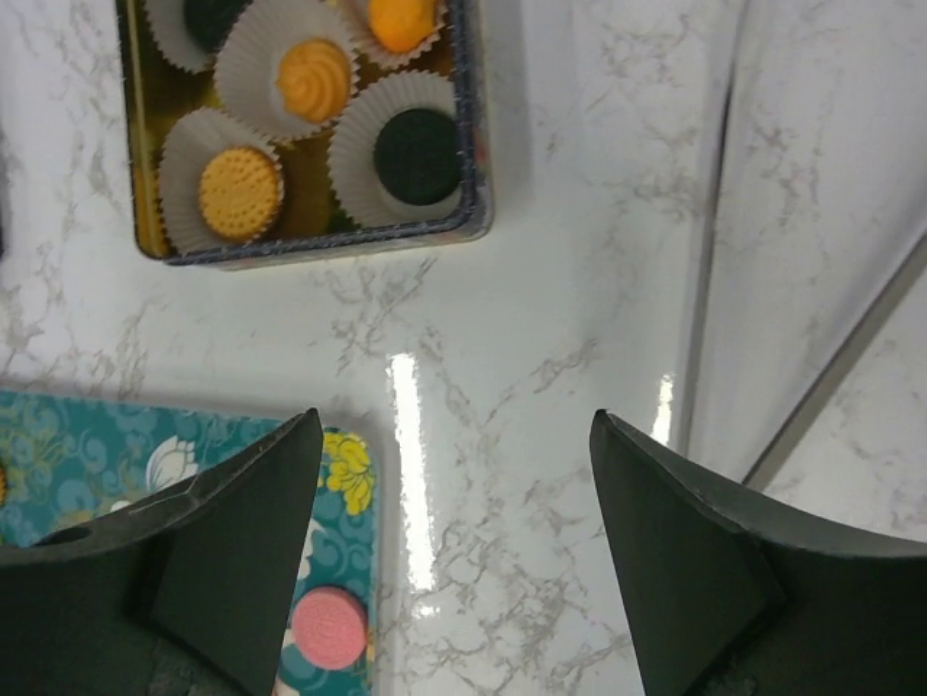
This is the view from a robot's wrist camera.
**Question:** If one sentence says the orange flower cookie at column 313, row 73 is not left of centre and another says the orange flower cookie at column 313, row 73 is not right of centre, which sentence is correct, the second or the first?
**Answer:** the second

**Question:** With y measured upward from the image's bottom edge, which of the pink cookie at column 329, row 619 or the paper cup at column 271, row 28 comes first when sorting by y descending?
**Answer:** the paper cup

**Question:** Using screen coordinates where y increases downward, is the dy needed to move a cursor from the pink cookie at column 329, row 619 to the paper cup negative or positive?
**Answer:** negative

